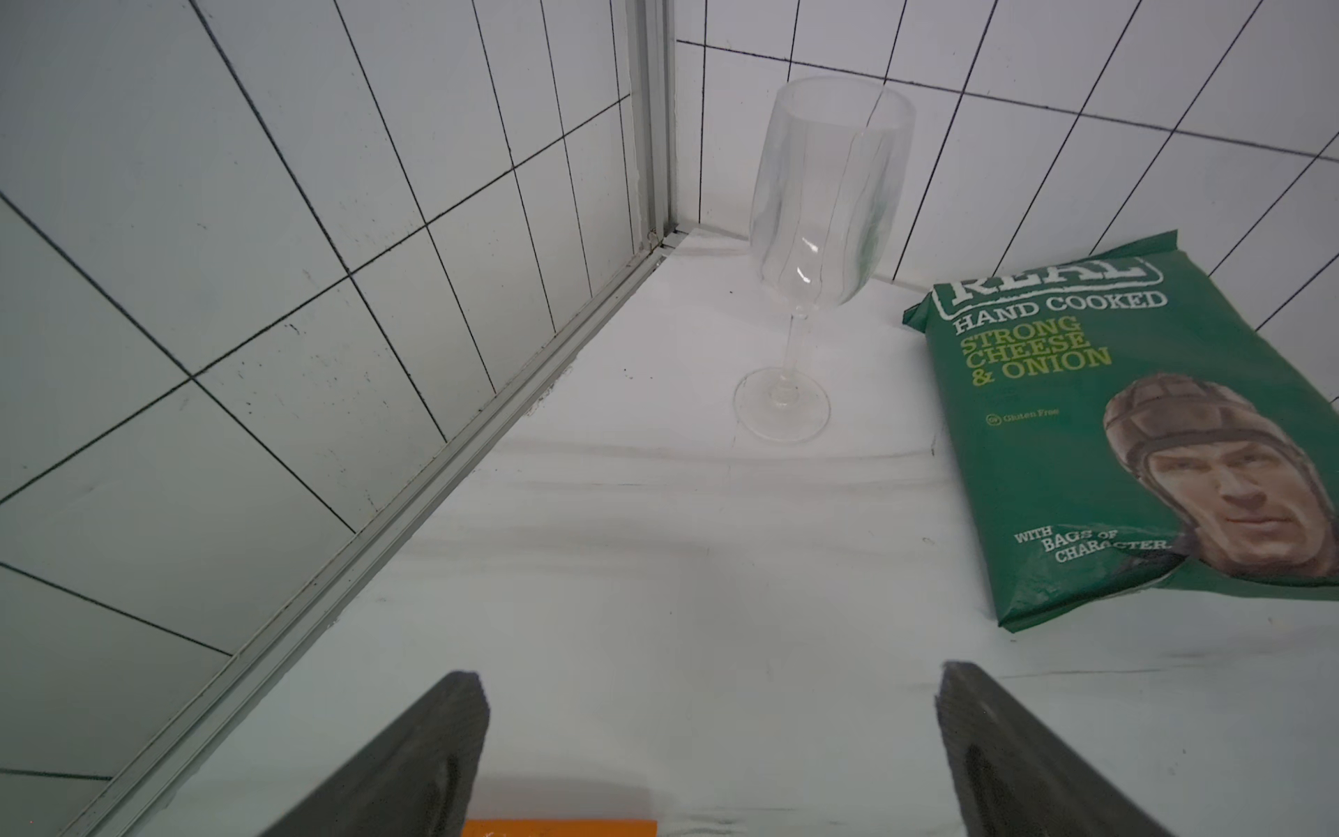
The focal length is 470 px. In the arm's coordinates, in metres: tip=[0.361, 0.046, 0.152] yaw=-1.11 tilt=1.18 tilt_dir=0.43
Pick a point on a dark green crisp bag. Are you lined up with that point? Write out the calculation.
Dark green crisp bag: at (1130, 450)
Spot straight below the gripper: (667, 771)
Offset right in the picture ≈ 0.238 m
Offset up in the picture ≈ 0.124 m
Picture right, in the arm's axes = (cos(yaw), sin(yaw)) = (cos(-1.11), sin(-1.11)) = (0.445, -0.896)
Picture up, in the arm's axes = (-sin(yaw), cos(yaw)) = (0.896, 0.445)
Move = offset right × picture right + offset up × picture up = 0.238 × (0.445, -0.896) + 0.124 × (0.896, 0.445) = (0.217, -0.158) m
New position = tip + move = (0.361, 0.046) + (0.217, -0.158) = (0.578, -0.112) m
Length of the move = √(0.217² + (-0.158)²) = 0.268 m
Lined up (within 0.02 m)? 0.268 ≥ 0.02, so no
